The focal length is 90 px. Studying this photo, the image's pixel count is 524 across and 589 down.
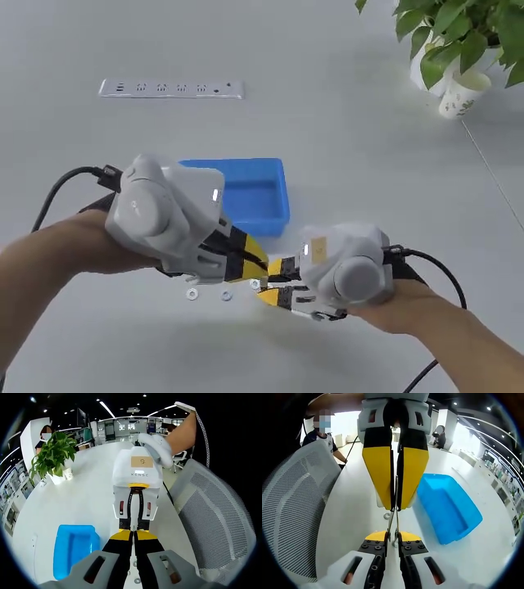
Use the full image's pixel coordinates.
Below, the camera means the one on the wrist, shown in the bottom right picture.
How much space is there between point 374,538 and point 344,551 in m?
0.082

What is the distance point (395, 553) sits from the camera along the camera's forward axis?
116mm

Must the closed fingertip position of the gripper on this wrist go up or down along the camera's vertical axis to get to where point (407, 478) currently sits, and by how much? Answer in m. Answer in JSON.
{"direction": "up", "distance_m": 0.072}

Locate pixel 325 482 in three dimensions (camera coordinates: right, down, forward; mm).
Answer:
(-210, -33, 204)

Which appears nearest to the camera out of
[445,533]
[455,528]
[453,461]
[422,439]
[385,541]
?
[422,439]

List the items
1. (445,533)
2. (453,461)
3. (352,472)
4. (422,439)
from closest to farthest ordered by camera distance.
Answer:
1. (422,439)
2. (445,533)
3. (352,472)
4. (453,461)

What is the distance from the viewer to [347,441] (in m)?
3.379

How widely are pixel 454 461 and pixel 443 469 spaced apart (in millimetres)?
320

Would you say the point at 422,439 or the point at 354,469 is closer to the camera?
the point at 422,439

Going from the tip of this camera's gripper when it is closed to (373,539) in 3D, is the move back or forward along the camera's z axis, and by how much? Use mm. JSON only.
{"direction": "back", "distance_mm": 45}

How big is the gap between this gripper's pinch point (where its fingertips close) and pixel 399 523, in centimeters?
3.4

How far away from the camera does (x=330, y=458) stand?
0.741 feet

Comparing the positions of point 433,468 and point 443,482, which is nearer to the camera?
point 443,482

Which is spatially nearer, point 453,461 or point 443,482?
point 443,482

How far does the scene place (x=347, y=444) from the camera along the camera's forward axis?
3442mm

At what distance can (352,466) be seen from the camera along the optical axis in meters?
0.306

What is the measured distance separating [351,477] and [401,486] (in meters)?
0.235

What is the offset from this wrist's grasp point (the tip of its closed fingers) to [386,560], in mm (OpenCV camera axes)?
(-16, 44, -20)

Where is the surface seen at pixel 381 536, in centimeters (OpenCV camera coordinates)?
(-1.4, 4.9, 8.9)

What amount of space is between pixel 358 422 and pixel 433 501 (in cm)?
16.9

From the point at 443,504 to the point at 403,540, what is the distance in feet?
0.574

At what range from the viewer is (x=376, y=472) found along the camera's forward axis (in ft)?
0.188

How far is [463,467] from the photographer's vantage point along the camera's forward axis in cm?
50.6

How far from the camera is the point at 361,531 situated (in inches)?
5.39

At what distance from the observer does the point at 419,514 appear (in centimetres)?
17.8

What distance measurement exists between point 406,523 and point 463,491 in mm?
172

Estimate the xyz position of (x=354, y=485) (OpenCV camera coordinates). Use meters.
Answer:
(-0.112, -0.021, 0.223)
